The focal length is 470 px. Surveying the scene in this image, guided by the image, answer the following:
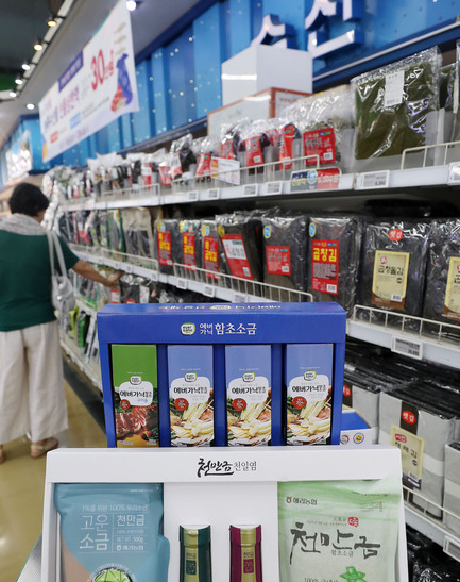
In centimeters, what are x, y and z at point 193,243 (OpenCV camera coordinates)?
(-18, -24, 240)

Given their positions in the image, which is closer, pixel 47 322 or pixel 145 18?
pixel 47 322

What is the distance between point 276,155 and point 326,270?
0.56 metres

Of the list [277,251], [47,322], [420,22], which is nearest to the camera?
[277,251]

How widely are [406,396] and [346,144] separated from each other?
0.81 metres

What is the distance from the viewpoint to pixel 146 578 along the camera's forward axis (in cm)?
71

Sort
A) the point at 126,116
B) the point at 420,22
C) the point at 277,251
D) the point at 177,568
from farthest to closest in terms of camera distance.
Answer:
1. the point at 126,116
2. the point at 420,22
3. the point at 277,251
4. the point at 177,568

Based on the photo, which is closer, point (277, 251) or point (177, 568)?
point (177, 568)

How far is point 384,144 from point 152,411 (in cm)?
105

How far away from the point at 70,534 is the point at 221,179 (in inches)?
65.9

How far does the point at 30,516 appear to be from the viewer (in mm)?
2533

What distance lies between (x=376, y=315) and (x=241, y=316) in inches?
32.6

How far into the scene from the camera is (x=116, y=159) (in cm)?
385

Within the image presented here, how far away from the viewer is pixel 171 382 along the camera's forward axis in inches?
31.8

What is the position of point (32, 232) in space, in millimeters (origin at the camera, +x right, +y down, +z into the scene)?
(-1221, -357, 2922)

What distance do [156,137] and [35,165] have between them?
556 cm

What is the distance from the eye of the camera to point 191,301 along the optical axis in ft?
9.23

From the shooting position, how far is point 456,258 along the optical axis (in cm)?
124

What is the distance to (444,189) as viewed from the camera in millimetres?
1784

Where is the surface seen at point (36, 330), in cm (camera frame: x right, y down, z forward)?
(-124, 25, 298)

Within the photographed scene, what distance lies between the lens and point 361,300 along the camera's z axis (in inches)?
59.9

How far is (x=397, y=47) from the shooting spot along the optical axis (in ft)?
7.20

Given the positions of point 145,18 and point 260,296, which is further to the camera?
point 145,18
